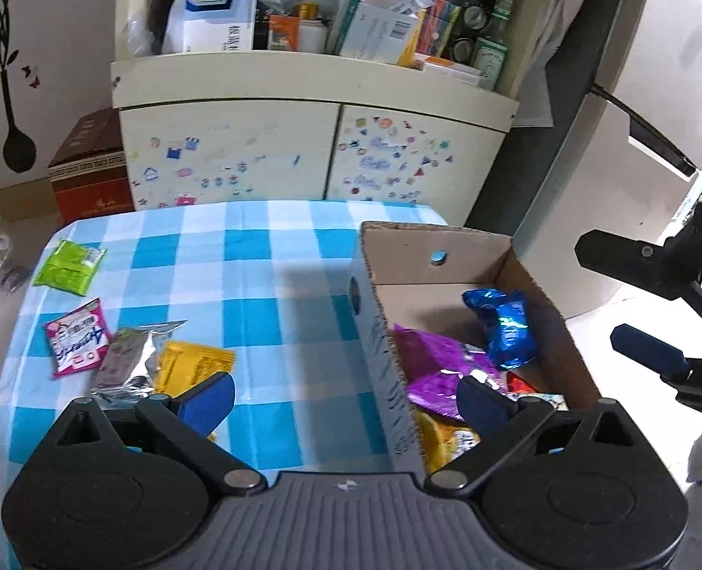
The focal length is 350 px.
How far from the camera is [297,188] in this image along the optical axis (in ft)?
1.464

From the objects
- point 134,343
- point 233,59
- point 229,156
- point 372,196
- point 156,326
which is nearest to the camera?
point 134,343

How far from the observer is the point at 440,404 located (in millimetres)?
216

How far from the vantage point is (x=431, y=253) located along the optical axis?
35.1 cm

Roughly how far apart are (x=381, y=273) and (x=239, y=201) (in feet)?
0.703

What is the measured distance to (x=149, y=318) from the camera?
0.290 m

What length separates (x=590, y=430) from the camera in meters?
0.068

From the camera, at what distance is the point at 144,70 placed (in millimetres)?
269

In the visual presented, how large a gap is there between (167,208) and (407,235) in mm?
303

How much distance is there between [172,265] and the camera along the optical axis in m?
0.341

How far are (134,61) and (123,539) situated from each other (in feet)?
1.313

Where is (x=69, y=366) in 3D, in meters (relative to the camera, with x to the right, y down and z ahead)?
(-0.244, 0.069, 0.225)

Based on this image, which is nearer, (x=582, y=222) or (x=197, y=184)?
(x=197, y=184)

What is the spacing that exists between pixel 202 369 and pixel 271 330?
0.255 ft

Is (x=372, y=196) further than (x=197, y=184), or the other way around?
(x=372, y=196)

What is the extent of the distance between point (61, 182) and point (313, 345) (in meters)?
0.556

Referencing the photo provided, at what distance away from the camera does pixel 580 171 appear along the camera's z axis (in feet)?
1.365

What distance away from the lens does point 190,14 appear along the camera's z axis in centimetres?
25.8

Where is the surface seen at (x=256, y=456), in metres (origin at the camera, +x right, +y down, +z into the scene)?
(-0.070, 0.126, 0.229)

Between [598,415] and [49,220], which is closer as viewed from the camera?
[598,415]

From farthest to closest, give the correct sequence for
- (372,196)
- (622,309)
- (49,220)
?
(622,309), (49,220), (372,196)

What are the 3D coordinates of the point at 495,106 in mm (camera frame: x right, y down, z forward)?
(204, -254, 419)

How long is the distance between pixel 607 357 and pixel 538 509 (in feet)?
3.277
